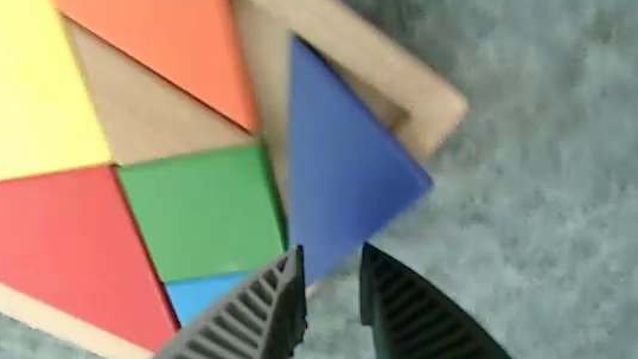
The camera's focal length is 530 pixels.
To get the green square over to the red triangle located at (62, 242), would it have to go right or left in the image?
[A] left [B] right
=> A
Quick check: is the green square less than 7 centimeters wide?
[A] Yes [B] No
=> A
